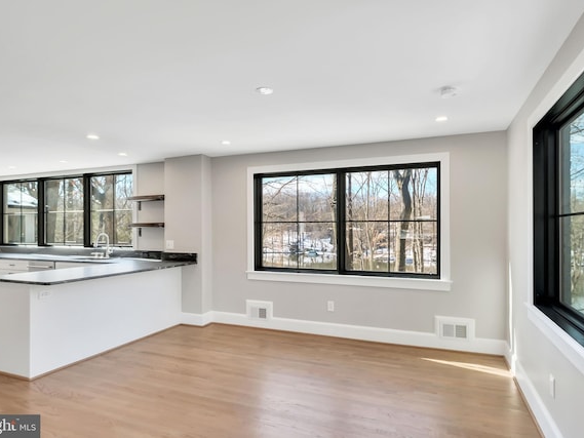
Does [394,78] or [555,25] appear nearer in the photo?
[555,25]

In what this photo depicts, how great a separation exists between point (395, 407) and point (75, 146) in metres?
4.45

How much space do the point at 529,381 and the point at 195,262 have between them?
3854 mm

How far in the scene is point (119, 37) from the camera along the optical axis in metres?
1.88

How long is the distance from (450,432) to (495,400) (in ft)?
2.26

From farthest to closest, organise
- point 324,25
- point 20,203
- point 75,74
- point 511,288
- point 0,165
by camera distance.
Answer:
point 20,203 > point 0,165 > point 511,288 > point 75,74 > point 324,25

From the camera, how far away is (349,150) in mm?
4348

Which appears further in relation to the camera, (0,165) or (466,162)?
(0,165)

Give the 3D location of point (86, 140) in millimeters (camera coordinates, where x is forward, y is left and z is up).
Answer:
(4101, 2330, 898)

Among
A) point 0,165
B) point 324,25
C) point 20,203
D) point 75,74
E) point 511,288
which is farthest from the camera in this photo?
point 20,203

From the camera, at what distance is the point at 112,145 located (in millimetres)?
4352

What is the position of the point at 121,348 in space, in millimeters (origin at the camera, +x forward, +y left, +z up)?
(4018, 1897, -1442)

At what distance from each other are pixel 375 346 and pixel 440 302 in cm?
88

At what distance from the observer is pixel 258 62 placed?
85.5 inches

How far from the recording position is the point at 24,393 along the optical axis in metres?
2.91

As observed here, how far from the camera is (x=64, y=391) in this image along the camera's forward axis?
296cm

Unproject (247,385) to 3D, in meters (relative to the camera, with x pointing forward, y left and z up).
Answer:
(3.06, 0.38, -1.42)

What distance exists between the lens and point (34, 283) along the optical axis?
3.09 m

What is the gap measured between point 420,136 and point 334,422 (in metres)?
2.97

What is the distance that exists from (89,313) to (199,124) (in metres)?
2.24

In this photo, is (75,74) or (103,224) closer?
(75,74)

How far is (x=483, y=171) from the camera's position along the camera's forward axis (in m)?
3.74

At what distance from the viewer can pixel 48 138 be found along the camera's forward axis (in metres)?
4.05
